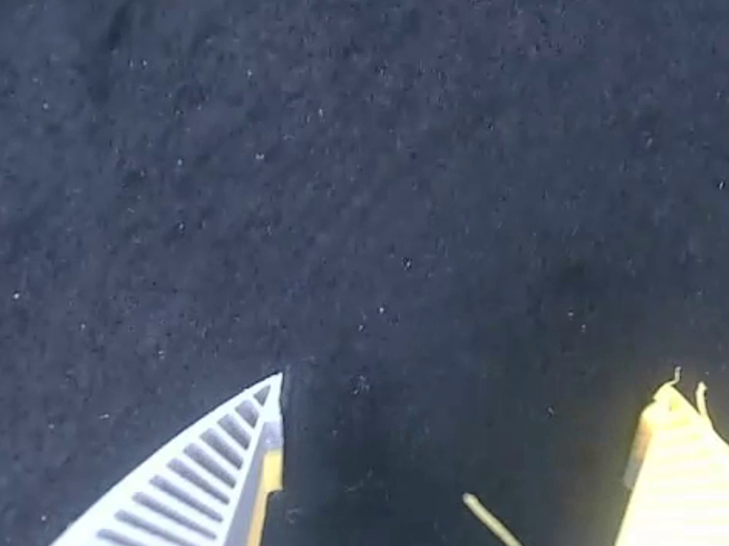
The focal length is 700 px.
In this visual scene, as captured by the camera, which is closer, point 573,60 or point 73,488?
point 73,488

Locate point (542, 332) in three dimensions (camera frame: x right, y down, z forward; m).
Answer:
(0.045, 0.015, 0.175)

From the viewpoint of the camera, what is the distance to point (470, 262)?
0.17m

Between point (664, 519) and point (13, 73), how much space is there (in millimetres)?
150

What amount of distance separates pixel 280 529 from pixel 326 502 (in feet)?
0.04

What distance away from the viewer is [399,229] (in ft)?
0.55

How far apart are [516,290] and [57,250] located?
10.6 cm

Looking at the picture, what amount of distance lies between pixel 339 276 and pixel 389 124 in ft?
0.13

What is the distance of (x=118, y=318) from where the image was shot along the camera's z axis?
152 millimetres

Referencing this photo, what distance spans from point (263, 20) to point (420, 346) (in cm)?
8.5

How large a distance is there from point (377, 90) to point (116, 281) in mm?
75

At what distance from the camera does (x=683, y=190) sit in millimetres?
189

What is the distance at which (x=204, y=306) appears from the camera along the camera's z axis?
6.16 inches

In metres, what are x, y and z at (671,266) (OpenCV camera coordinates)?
(0.081, -0.002, 0.185)

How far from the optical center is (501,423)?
169 millimetres

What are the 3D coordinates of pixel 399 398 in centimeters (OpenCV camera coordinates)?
(0.8, 3.0, 16.4)

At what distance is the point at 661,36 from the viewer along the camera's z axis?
0.19 m

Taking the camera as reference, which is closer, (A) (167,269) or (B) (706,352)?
(A) (167,269)

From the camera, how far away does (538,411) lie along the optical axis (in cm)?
17.2

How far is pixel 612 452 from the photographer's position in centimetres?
17.5
